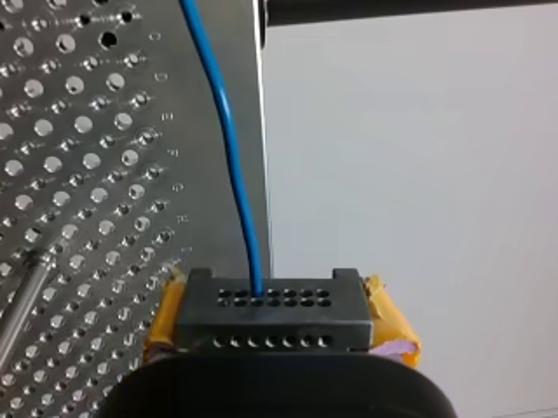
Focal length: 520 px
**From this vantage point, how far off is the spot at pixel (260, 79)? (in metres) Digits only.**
0.275

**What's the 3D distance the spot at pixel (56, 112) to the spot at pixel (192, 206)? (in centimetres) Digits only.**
8.5

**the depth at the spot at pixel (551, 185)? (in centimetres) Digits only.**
80.3

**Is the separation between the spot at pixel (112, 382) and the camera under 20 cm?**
no

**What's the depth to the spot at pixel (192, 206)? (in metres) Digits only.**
0.296

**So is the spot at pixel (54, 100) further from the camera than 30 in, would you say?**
no

